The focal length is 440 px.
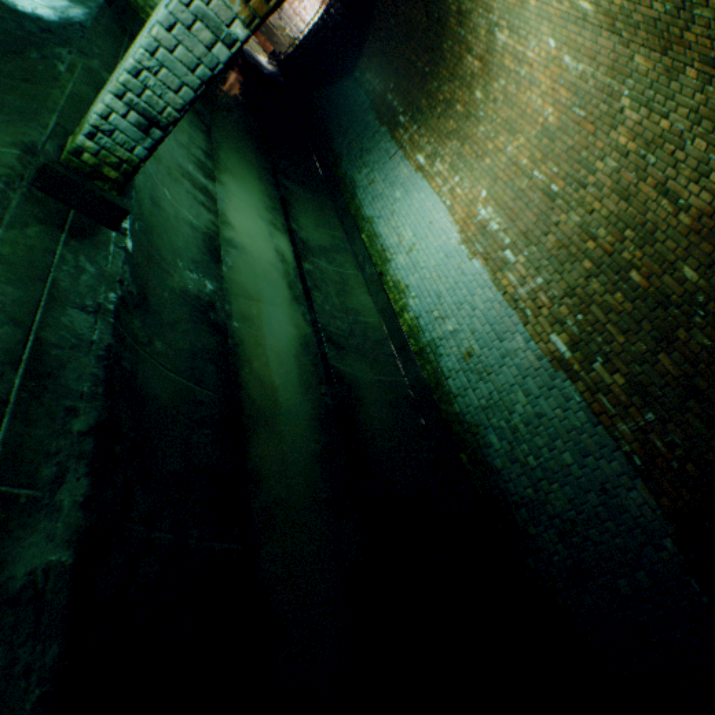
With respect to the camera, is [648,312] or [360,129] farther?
[360,129]

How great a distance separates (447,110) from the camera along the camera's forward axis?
27.1 feet

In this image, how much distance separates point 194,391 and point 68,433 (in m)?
1.34

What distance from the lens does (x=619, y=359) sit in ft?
16.1

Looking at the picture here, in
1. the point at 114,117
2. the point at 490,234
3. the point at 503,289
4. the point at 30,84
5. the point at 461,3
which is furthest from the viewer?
the point at 461,3

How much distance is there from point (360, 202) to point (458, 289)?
12.2 feet

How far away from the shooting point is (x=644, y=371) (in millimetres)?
4688

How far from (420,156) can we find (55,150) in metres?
6.90

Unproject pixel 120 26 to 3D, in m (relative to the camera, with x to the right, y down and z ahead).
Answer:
(-3.39, -4.73, 6.05)

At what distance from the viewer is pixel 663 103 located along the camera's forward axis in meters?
4.25

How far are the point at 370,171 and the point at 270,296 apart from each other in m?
5.10

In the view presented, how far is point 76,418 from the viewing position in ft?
7.73

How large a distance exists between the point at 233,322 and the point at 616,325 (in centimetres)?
434

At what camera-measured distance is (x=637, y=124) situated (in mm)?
4654

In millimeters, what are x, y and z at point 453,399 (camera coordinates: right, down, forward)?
(1332, 569, 6158)

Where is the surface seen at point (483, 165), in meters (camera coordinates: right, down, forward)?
(2.11, -3.22, 7.20)

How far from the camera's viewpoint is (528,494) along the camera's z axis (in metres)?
5.09

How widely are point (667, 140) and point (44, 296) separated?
563 cm

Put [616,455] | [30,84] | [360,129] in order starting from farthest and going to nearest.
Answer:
[360,129] > [616,455] > [30,84]

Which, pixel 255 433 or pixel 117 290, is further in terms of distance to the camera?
pixel 255 433

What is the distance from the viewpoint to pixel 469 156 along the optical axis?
7.51m

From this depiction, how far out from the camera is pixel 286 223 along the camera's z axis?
7.99m

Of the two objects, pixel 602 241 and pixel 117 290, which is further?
pixel 602 241
